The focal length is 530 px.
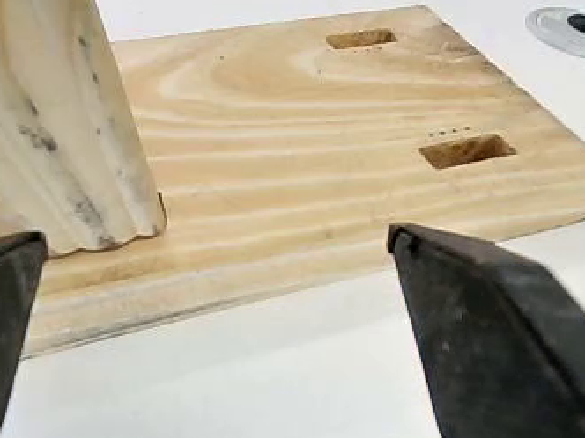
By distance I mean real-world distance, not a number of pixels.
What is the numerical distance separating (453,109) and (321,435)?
0.479 ft

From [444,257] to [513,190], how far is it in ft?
0.457

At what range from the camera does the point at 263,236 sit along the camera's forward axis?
0.594 feet

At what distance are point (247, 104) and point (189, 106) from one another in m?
0.025

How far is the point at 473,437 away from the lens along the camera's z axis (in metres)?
0.078

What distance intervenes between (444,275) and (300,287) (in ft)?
0.370

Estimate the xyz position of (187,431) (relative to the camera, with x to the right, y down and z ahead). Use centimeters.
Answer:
(-3.2, 6.3, 16.1)

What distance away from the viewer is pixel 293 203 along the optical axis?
0.628 feet

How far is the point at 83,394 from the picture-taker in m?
0.162

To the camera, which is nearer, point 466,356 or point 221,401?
point 466,356

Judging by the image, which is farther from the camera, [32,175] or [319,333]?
[319,333]

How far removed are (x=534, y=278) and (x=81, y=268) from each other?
0.132 m

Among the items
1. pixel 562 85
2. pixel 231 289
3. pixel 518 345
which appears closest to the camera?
pixel 518 345

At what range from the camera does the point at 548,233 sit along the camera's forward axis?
23.5 cm

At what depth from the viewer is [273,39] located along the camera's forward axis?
0.260m

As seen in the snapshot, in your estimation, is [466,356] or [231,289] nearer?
[466,356]

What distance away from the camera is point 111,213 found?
0.510ft

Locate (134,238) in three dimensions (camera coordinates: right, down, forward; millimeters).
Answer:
(-52, 6, 171)

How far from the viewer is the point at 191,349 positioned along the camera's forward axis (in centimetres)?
17.8

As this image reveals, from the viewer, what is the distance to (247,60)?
0.805 ft

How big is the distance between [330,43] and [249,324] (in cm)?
15.4

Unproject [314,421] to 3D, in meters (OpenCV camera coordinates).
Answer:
(0.006, 0.061, 0.168)

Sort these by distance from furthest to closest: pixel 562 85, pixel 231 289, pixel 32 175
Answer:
pixel 562 85 → pixel 231 289 → pixel 32 175
